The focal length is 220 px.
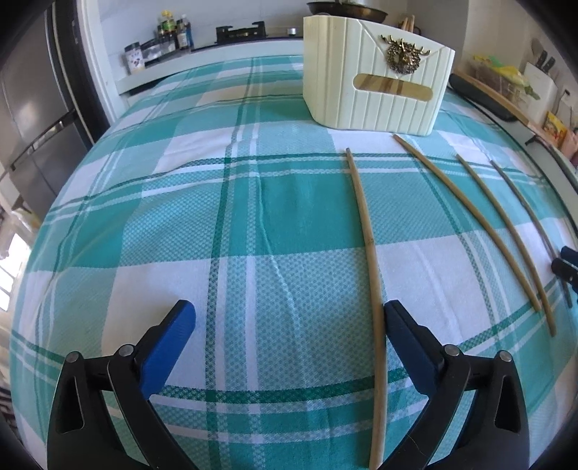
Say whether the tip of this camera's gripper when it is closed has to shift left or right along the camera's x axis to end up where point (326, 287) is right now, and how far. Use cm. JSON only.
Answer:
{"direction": "right", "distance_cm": 2.1}

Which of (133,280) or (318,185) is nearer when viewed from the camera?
(133,280)

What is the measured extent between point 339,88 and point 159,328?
0.756 ft

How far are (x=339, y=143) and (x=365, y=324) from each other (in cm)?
16.3

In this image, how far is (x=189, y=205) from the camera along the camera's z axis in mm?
154

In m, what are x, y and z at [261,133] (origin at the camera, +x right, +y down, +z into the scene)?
(-0.026, -0.107, 0.208)

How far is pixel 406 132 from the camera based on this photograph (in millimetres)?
213

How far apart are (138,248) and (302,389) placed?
0.137 m

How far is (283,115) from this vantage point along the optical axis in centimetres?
23.2

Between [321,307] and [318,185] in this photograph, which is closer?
[321,307]

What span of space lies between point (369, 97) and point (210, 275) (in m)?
0.213

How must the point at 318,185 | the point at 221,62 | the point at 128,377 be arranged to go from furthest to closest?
the point at 221,62, the point at 318,185, the point at 128,377

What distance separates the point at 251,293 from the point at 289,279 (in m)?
0.022

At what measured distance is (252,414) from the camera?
0.262 ft

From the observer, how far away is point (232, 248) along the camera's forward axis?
13.2 centimetres

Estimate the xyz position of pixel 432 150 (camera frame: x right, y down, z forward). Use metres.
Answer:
(0.165, -0.100, 0.198)

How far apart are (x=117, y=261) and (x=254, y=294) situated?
0.349 ft

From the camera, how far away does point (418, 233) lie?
0.446 feet

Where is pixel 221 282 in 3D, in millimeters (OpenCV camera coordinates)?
(-36, 24, 120)

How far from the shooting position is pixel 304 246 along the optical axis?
0.133 m

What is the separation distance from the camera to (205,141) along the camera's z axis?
0.672 feet

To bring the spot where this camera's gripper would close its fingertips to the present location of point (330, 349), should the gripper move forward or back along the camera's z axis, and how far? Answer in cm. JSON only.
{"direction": "back", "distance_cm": 3.2}

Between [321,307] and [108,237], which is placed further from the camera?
[108,237]

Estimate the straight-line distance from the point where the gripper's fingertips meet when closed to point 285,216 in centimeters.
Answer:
5.2

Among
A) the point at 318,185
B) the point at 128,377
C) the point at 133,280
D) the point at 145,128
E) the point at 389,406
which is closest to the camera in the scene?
the point at 128,377

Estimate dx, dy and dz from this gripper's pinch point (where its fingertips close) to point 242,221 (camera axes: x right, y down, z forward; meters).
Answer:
(-0.028, -0.046, 0.013)

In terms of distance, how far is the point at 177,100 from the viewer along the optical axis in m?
0.307
